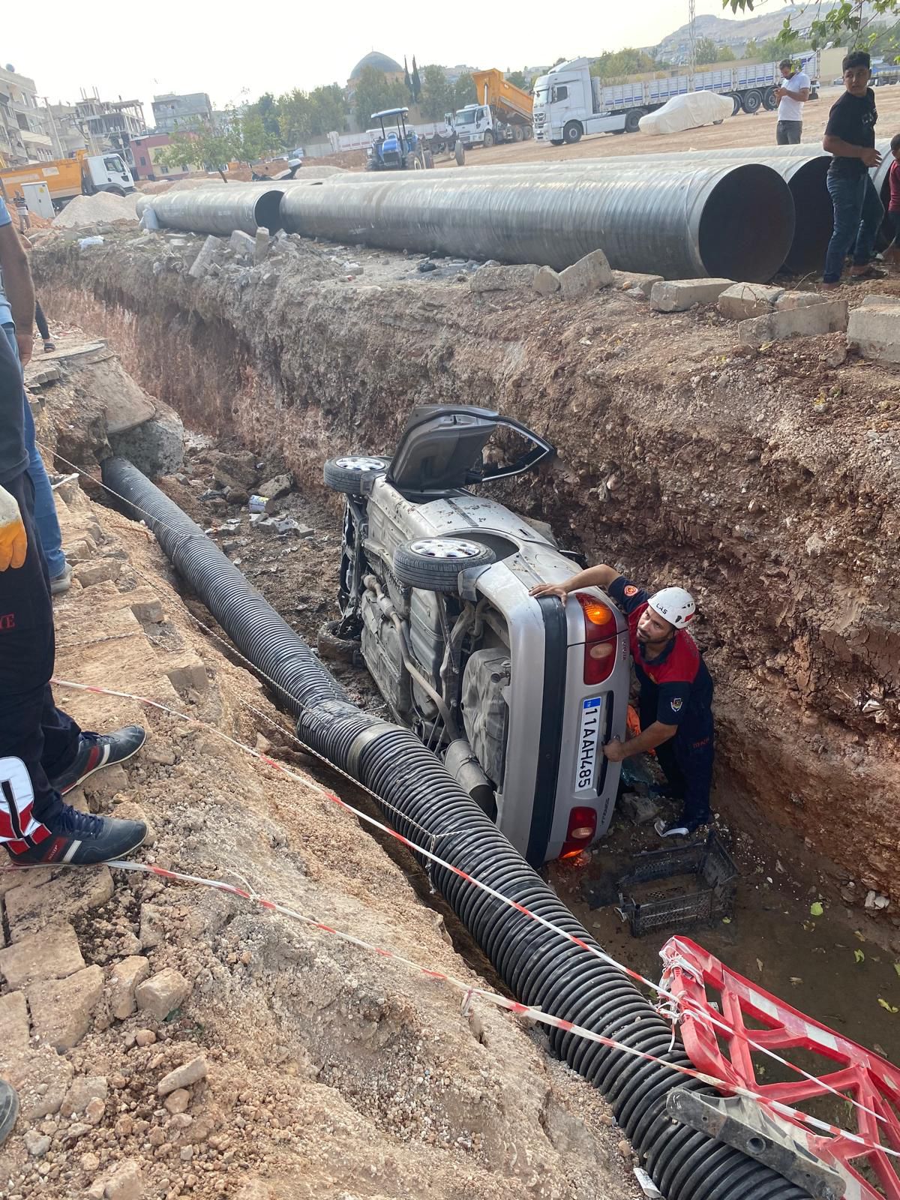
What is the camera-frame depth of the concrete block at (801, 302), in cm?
544.9
